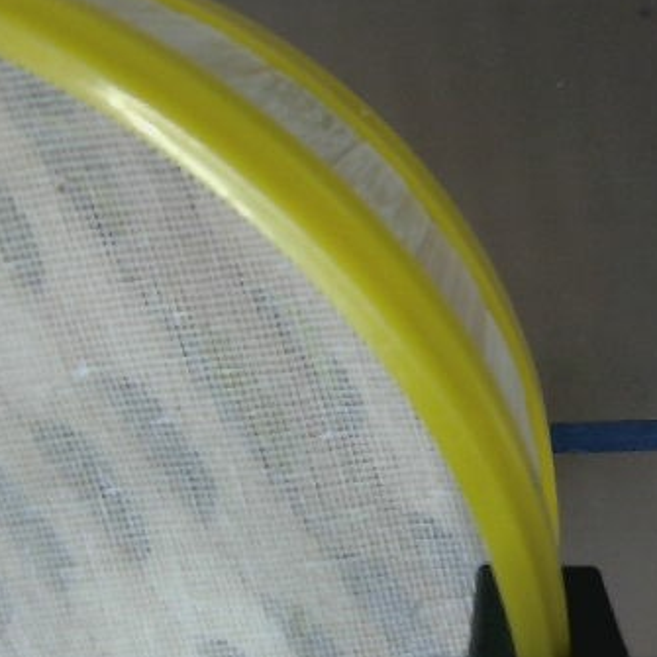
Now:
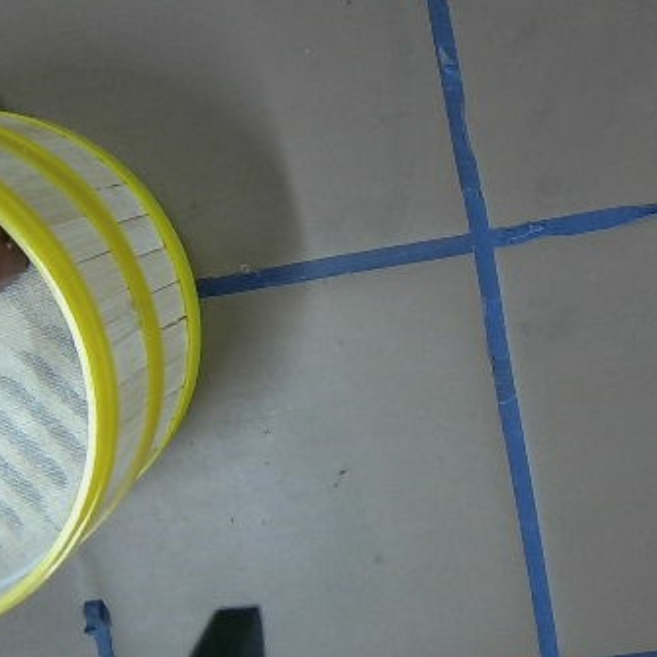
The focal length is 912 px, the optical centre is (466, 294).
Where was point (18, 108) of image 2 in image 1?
hidden
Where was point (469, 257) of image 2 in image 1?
out of view
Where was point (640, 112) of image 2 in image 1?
out of view
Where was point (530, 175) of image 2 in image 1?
out of view
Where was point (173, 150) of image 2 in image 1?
hidden
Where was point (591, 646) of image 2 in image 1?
out of view
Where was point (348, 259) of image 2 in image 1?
[574, 432]
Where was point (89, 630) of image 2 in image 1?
out of view
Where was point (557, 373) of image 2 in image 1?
out of view
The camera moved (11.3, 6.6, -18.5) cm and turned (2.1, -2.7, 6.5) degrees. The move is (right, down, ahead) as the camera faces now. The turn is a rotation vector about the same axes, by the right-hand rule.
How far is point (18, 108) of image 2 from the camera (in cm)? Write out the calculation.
Match in image 1: hidden, so can't triangulate
Depth by eye: about 46.3 cm
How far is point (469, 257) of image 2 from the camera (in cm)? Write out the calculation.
Match in image 1: out of view, so can't triangulate
Depth by eye: about 46.1 cm
